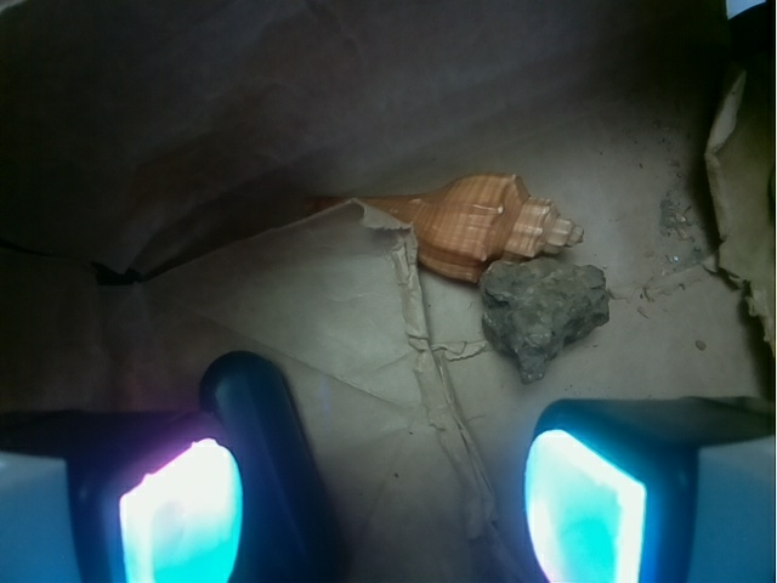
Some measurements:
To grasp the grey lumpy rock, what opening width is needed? About 0.034 m
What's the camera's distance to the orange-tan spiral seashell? About 0.110 m
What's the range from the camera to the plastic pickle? About 0.117 m
